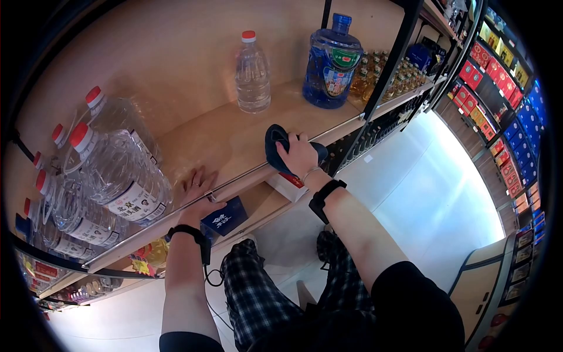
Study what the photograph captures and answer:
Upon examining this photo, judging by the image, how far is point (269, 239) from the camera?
1045 mm

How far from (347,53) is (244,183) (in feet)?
1.582

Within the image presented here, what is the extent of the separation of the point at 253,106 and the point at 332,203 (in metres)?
0.434

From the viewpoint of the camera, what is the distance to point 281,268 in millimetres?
984

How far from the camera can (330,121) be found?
23.06 inches

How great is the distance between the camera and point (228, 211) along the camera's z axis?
713mm

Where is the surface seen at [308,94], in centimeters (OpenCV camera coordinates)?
(11.2, -27.9, 62.6)

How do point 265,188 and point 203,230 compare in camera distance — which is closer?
point 203,230

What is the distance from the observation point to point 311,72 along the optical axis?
1.816 feet

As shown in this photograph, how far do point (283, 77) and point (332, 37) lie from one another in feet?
0.979

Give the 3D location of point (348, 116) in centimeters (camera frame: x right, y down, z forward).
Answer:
(25.3, -19.4, 60.2)

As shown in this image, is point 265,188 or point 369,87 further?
point 265,188

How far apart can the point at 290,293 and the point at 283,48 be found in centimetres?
120.9

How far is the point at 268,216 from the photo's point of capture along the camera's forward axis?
37.74 inches

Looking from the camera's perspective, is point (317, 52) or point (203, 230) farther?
point (203, 230)

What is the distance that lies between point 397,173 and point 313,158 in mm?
1500

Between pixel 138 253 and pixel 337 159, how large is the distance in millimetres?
1152

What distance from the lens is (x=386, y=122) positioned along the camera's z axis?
129.6 cm

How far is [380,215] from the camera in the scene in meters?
1.265

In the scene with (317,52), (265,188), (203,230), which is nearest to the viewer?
(317,52)

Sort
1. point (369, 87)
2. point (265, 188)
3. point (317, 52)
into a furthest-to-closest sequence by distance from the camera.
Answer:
1. point (265, 188)
2. point (369, 87)
3. point (317, 52)

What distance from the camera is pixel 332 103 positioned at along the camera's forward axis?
25.27 inches

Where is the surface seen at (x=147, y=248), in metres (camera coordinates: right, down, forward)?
(-0.551, 0.333, 0.552)
